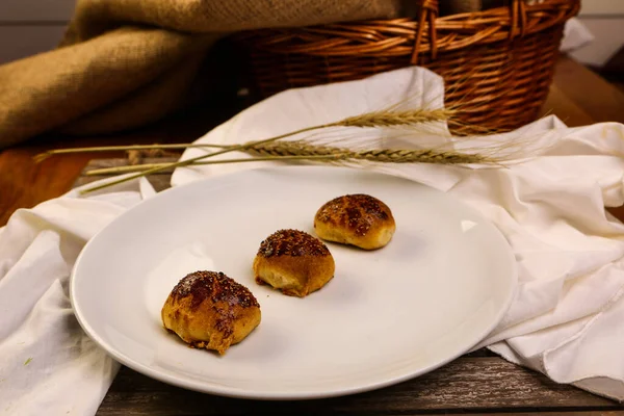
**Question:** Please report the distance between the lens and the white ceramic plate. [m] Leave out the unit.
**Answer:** 0.614

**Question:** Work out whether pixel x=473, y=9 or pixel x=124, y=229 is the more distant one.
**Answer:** pixel x=473, y=9

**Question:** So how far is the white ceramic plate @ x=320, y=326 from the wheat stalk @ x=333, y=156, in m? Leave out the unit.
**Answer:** 0.176

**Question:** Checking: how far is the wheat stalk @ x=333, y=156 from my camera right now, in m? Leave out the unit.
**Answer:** 0.748

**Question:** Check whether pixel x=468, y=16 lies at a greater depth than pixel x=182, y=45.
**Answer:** no

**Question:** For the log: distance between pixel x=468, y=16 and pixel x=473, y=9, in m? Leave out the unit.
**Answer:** 0.025

